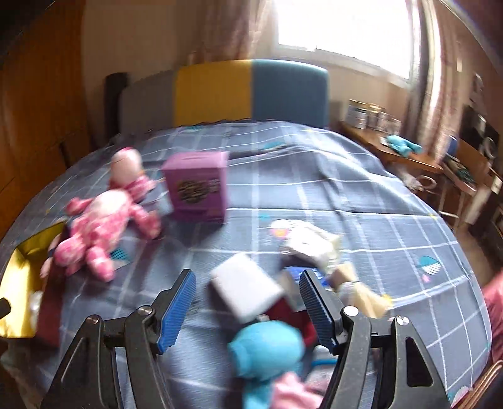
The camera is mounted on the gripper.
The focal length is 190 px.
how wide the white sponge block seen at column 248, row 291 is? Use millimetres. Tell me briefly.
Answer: Around 60mm across.
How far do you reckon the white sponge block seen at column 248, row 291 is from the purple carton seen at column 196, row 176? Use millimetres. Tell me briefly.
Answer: approx 183mm
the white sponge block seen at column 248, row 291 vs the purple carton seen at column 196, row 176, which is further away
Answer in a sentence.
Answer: The more distant is the purple carton.
